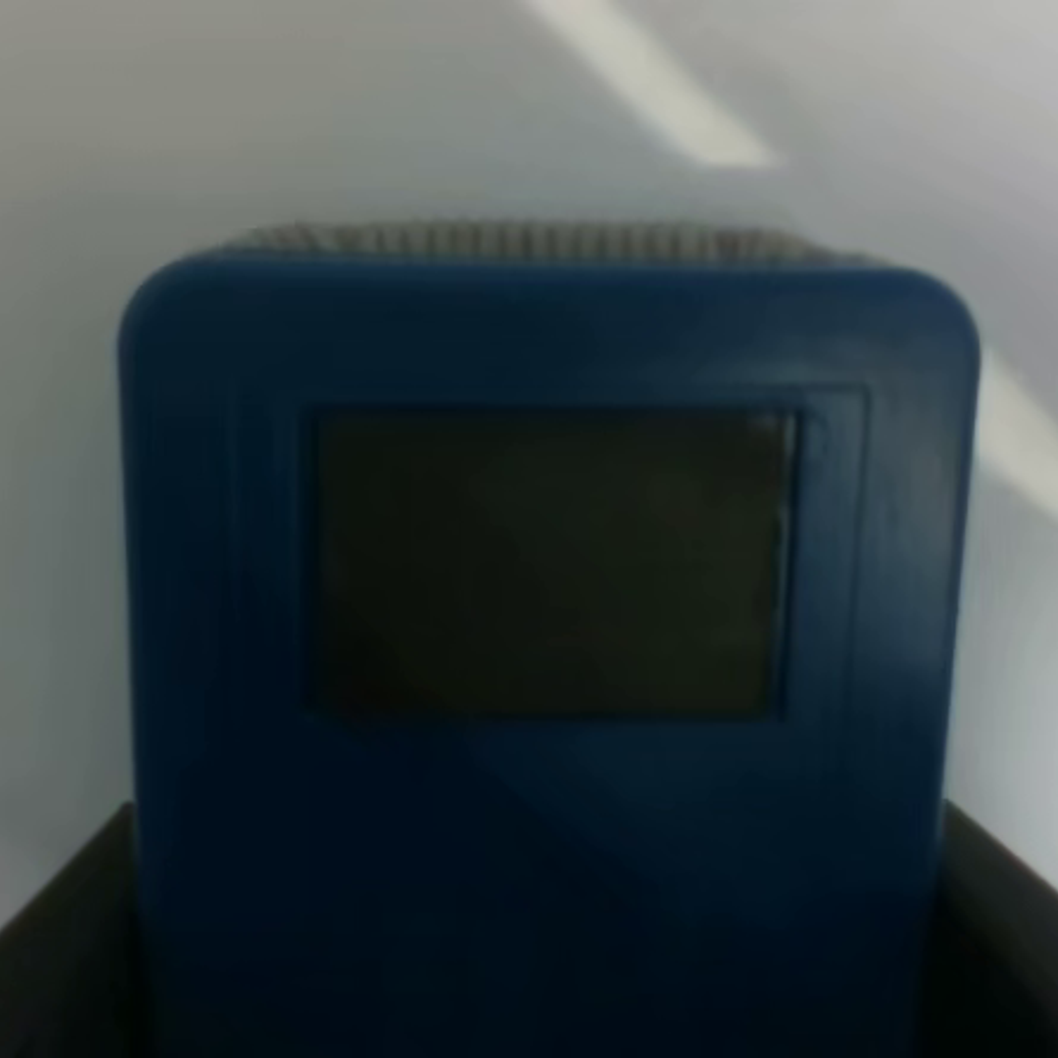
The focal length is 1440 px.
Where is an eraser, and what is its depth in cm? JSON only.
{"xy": [545, 714], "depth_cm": 10.2}
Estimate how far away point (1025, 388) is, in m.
0.143
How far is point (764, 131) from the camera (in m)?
0.139
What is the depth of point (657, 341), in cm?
9.8
